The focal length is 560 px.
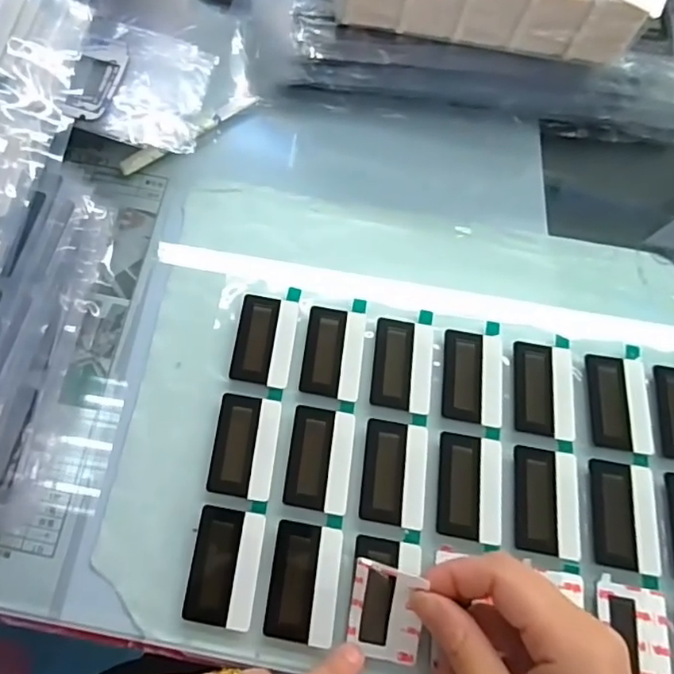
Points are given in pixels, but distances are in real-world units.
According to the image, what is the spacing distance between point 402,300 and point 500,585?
0.535 ft

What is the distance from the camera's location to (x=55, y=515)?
291 mm

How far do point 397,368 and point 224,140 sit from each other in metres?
0.196

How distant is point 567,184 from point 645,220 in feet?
0.717

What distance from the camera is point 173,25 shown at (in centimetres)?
34.5

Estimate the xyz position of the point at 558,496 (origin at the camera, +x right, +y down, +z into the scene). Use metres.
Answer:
(0.115, 0.084, 0.335)

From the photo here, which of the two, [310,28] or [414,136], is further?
[414,136]

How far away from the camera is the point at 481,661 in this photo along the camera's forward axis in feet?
0.862

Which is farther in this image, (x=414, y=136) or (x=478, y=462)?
(x=414, y=136)

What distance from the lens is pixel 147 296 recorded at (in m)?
0.337

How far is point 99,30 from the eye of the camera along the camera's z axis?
1.067 feet

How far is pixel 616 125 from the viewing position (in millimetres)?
420

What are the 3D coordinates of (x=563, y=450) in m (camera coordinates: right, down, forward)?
(0.121, 0.061, 0.344)

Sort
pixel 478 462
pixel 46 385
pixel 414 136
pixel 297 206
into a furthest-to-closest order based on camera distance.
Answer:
pixel 414 136
pixel 297 206
pixel 478 462
pixel 46 385

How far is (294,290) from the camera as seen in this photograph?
348mm

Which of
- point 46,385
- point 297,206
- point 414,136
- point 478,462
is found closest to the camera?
point 46,385

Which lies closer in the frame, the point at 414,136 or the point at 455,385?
the point at 455,385

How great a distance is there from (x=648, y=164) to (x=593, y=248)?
1397 mm

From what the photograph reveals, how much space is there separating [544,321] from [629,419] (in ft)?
0.228

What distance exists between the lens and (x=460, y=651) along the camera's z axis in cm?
26.7

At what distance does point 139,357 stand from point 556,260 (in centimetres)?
27.5

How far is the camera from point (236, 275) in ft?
1.134

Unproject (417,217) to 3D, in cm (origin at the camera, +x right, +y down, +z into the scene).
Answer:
(5.1, -8.3, 38.9)
